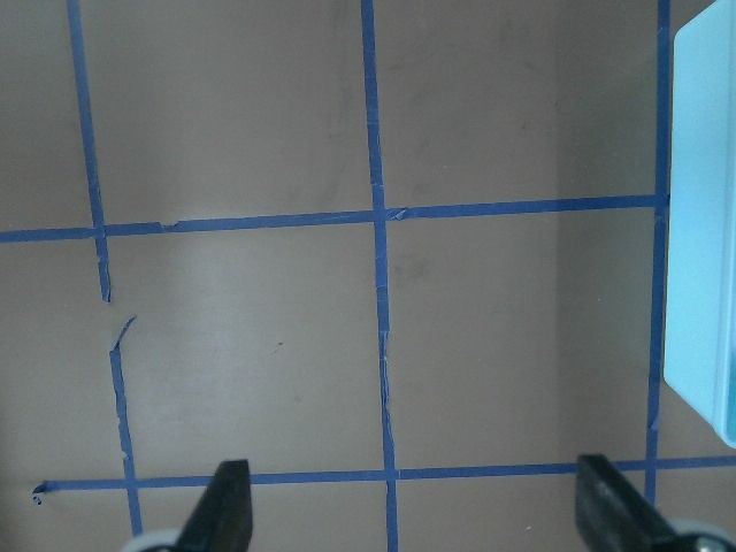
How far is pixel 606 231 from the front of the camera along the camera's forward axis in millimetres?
458

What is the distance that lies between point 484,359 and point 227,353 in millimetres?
232

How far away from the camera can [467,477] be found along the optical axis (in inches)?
19.54

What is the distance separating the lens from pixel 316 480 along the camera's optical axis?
0.50 m

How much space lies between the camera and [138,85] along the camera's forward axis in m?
0.45

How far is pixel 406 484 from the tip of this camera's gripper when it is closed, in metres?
0.37

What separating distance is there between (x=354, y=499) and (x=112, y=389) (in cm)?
24.7

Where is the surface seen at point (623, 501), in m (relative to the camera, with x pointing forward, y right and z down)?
(0.119, 0.056, 0.050)

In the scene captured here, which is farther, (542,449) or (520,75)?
(542,449)

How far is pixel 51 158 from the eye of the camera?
18.13 inches

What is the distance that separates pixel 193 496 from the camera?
0.51 meters

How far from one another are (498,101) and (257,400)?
1.104 feet

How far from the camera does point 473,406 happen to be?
48.5cm

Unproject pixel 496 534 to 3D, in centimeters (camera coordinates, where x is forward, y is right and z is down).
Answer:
(50.4, 11.9, 24.4)

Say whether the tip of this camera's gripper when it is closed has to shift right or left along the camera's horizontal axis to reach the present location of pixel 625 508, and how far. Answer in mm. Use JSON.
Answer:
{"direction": "right", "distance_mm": 44}

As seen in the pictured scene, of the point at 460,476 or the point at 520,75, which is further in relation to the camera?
the point at 460,476

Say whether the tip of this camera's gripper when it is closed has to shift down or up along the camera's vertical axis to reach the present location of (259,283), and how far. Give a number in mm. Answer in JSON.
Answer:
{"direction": "up", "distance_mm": 51}

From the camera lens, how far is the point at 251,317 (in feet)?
1.57

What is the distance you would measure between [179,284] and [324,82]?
0.22 metres

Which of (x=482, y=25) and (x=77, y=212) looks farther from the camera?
(x=77, y=212)

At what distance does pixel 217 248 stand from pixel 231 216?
0.102 ft

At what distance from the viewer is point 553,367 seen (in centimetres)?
47.7

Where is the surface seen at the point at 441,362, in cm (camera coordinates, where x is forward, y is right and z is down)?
(48.0, 6.3, 7.8)

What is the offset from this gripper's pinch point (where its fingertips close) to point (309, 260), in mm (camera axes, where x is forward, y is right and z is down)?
(309, -65, -71)

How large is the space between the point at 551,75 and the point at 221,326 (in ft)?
1.16
